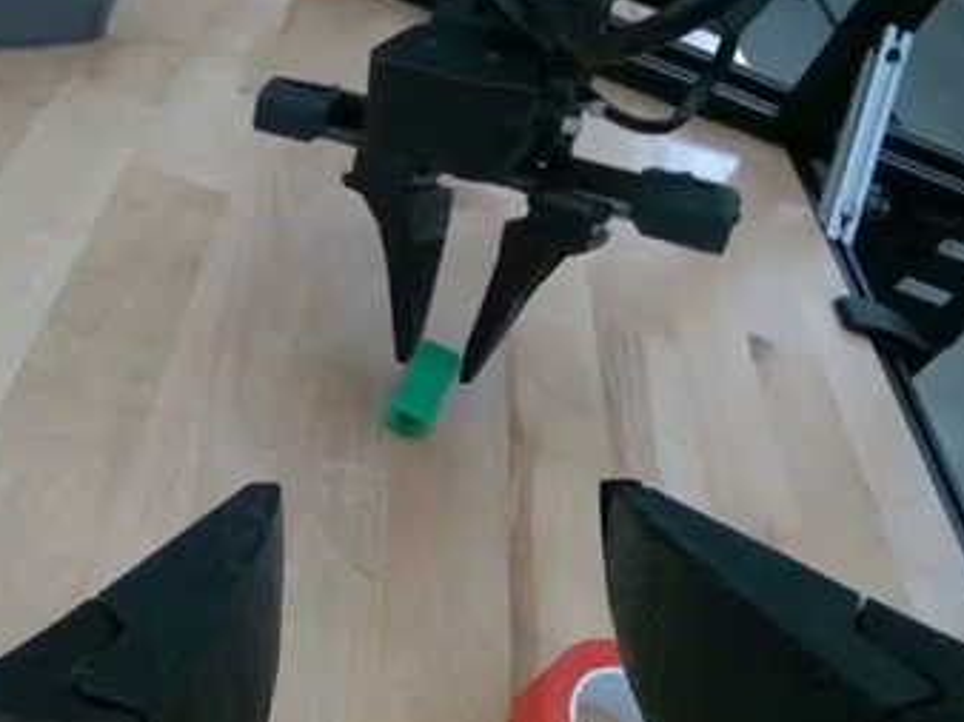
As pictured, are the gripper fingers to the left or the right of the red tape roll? left
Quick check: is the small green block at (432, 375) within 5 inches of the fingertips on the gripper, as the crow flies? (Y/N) N.
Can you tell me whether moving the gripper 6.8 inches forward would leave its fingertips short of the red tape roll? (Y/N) N.
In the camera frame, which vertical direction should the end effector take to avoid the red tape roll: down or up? up
